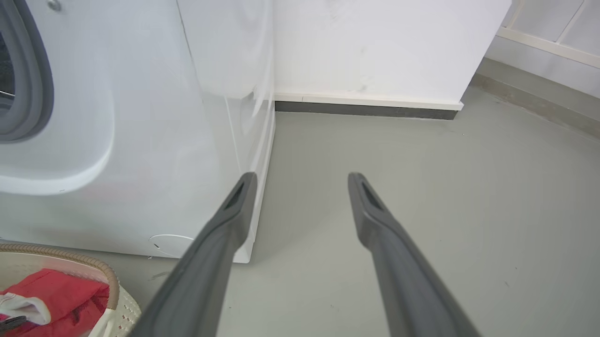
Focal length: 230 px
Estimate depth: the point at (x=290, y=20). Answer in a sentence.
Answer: The depth of the point at (x=290, y=20) is 671 mm.
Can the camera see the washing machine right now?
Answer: Yes
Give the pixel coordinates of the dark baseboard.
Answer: (x=366, y=109)
